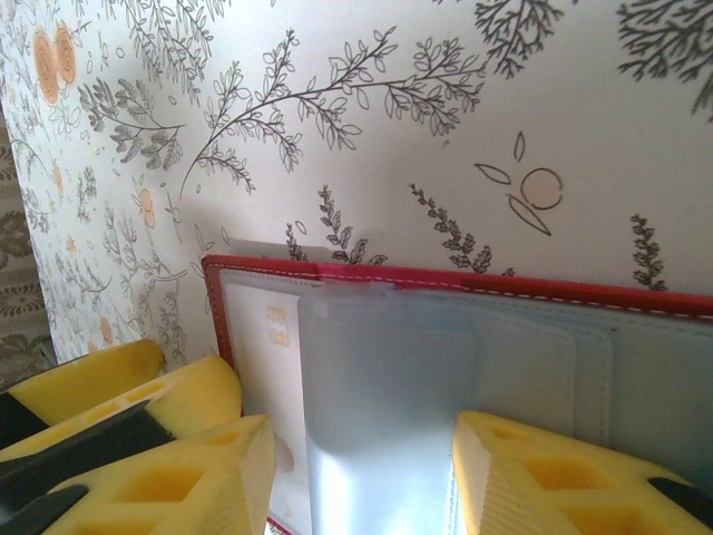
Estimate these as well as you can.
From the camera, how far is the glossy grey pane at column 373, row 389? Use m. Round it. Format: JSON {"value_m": 0.11}
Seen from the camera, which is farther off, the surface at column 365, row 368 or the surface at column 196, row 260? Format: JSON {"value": "surface at column 196, row 260"}
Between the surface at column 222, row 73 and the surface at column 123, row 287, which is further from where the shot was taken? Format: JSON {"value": "surface at column 123, row 287"}
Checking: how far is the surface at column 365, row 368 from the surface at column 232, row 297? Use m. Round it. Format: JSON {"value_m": 0.07}
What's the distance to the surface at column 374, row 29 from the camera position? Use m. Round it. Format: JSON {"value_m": 0.09}
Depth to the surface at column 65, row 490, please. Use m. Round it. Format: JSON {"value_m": 0.06}
